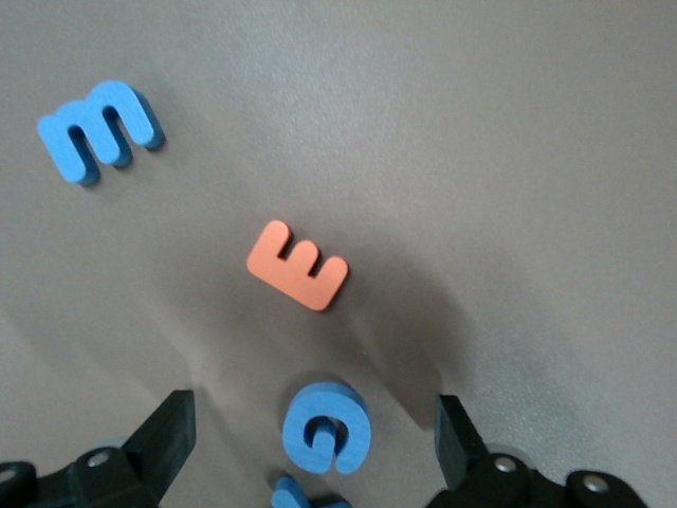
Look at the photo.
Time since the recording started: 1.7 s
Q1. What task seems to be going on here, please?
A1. Possibly picking up or arranging toy letters

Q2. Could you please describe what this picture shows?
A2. A black two-fingered gripper is above a plain grey surface with an orange letter E, a blue letter m, another blue letter with a curled shape, and a partly visible blue piece at the bottom edge.

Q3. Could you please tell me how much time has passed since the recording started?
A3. 1.7 s

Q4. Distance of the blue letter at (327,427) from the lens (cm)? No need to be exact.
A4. 15

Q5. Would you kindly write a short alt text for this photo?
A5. Colourful toy letters on a grey surface below an open black gripper.

